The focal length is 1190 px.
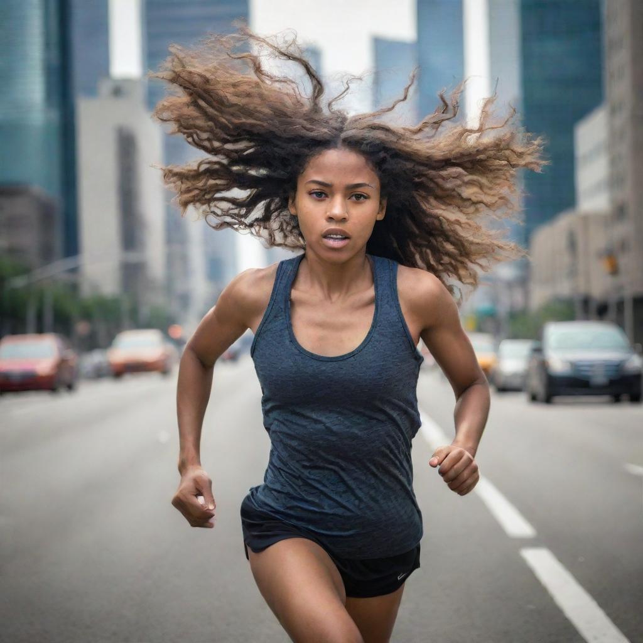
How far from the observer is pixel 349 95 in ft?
11.9

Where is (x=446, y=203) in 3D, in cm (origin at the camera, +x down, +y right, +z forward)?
(-37, 39, 370)

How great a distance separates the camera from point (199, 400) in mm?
3461

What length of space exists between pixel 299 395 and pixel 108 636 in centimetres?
260

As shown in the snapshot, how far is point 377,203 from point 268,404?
0.64 meters

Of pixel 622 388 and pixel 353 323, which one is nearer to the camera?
pixel 353 323

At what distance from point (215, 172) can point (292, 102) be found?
0.40m

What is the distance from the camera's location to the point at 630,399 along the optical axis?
2378cm

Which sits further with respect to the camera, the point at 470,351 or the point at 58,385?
the point at 58,385

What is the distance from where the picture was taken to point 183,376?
3457mm

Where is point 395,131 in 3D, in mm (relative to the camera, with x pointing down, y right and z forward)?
(-541, 210, 3391)

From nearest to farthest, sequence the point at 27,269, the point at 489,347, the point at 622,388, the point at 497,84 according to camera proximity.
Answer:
the point at 497,84, the point at 622,388, the point at 489,347, the point at 27,269

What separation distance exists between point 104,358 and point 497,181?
58.5 m

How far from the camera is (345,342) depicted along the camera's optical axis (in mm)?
3039

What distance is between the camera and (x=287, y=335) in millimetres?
3059

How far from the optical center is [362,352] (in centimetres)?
299

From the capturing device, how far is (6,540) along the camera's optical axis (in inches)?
309

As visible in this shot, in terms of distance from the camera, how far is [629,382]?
2238cm

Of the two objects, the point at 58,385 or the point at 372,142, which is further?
the point at 58,385

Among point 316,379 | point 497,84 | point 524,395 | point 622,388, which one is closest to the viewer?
point 316,379

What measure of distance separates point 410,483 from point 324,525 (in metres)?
0.30

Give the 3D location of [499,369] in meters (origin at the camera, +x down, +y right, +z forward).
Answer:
(1.27, 4.69, 31.38)

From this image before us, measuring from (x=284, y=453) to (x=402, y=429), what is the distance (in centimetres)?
31
